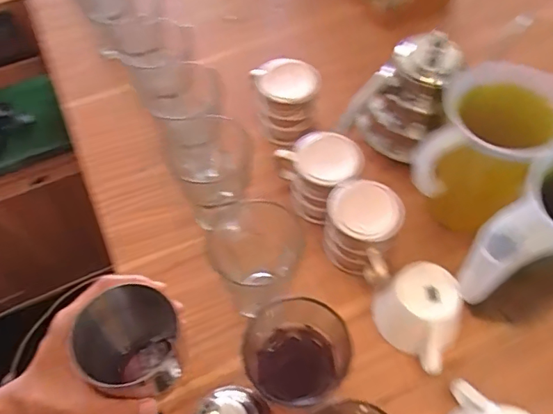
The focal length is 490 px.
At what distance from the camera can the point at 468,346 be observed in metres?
0.518

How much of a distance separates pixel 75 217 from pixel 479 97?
114.4 centimetres

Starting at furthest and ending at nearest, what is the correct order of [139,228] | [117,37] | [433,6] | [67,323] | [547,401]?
[433,6] → [117,37] → [139,228] → [547,401] → [67,323]

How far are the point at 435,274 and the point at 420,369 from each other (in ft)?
0.335

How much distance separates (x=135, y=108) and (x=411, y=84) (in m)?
0.403

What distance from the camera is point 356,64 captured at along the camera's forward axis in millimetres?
772

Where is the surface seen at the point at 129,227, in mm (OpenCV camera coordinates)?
(-183, 25, 612)

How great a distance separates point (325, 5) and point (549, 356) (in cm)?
61.5

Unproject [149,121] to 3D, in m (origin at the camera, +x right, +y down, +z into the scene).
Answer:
(-0.187, -0.126, 0.723)

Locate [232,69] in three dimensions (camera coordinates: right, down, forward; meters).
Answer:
(-0.070, -0.222, 0.791)

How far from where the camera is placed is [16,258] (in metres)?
1.393

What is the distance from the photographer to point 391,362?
20.15 inches

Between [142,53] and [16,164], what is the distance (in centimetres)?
77.6

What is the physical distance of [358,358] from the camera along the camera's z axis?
514 millimetres

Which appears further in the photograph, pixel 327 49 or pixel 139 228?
pixel 327 49

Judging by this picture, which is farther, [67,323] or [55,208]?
[55,208]

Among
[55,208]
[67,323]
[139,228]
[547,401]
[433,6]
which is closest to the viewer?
[67,323]

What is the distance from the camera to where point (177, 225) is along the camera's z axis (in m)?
0.611

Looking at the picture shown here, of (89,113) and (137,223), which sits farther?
(89,113)

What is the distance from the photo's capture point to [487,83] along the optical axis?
50.2cm

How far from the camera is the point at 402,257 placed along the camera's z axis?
0.544m

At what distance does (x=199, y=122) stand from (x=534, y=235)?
0.354m

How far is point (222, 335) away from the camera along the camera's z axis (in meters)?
0.532
